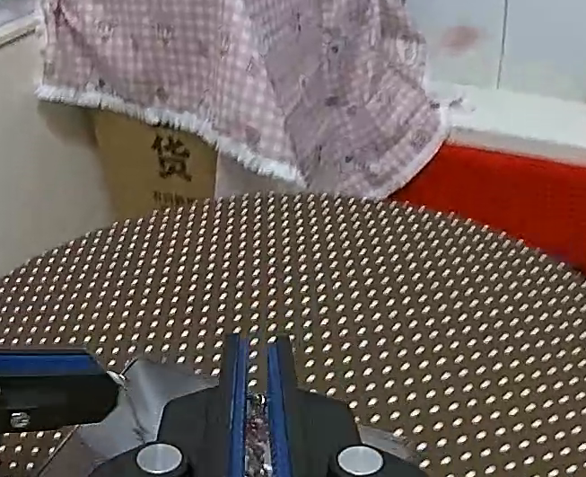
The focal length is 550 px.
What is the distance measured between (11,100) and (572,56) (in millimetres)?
1405

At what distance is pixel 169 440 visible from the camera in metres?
0.09

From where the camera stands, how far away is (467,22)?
140.6 centimetres

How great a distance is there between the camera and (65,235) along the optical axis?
1.22m

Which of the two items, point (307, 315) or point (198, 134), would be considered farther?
point (198, 134)

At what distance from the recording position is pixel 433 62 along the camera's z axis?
1.51 metres

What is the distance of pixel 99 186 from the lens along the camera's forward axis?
50.52 inches

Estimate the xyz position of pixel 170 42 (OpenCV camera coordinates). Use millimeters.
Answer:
(-226, -365, 971)

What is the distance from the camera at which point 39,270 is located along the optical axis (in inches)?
17.24

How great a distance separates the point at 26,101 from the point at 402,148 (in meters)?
0.87

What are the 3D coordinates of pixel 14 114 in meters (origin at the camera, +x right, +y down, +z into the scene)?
(-0.565, -0.250, 1.009)

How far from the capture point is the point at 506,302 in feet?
1.23

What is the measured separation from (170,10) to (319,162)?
1.684 ft

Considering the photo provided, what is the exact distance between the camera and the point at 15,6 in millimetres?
1026

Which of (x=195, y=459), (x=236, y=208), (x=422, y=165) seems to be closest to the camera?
(x=195, y=459)

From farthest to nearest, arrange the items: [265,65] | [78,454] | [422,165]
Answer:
[422,165], [265,65], [78,454]

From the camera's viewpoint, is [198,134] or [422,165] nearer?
[198,134]

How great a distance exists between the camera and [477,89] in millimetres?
1473

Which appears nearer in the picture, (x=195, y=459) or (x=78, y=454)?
(x=195, y=459)

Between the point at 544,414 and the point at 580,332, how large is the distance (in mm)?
78

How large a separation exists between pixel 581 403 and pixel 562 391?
0.02 meters

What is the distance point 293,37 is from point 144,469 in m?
1.07

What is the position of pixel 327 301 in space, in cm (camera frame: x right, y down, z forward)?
(2.4, 4.5, 39.3)
